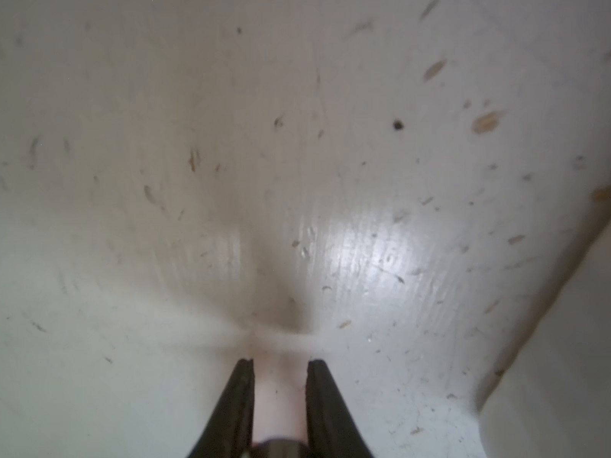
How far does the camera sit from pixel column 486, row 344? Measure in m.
Approx. 0.114m.
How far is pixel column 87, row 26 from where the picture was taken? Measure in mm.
Approx. 55mm.
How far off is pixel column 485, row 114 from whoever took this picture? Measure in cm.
Approx. 7.1cm.
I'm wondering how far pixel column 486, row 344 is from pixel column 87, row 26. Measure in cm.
Approx. 16.5cm.
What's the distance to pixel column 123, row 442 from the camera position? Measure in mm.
Approx. 147mm.
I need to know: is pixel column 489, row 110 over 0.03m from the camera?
Yes.
